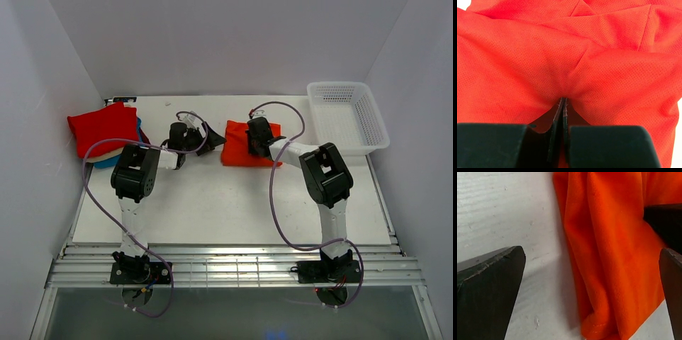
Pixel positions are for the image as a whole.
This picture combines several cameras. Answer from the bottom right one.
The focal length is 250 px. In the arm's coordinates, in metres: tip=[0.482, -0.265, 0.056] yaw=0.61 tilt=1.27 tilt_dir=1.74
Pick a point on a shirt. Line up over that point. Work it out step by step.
Shirt: pixel (616, 215)
Going straight down, the gripper lands at: (548, 254)
Gap right in the picture ≈ 0.037 m
Gap up in the picture ≈ 0.029 m
Picture right, in the arm's axes = (cos(yaw), sin(yaw)) = (cos(0.61), sin(0.61)) = (0.820, 0.573)
Picture up, in the arm's axes = (-sin(yaw), cos(yaw)) = (-0.573, 0.820)
Move = gap right · picture right + gap up · picture up = 0.037 · (0.820, 0.573) + 0.029 · (-0.573, 0.820) = (0.014, 0.045) m
New position = tip + move = (0.482, -0.265) + (0.014, 0.045) = (0.496, -0.220) m
Length of the move = √(0.014² + 0.045²) = 0.047 m
Lined up before moving (within 0.02 m)? 0.047 ≥ 0.02, so no
